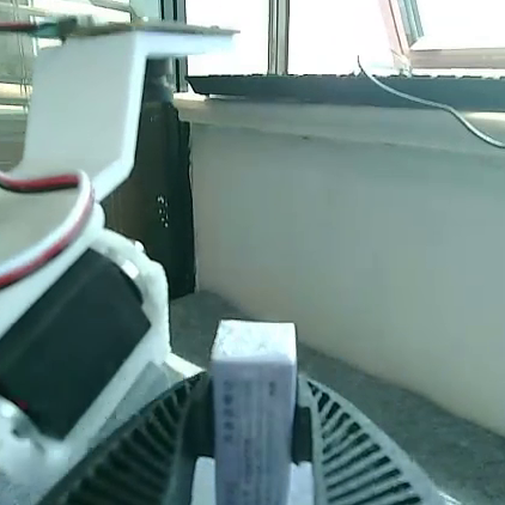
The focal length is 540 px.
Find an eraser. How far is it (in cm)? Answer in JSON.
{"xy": [254, 458], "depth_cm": 11.9}
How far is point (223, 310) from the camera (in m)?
0.738
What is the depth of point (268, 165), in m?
0.639
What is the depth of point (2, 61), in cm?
60.3
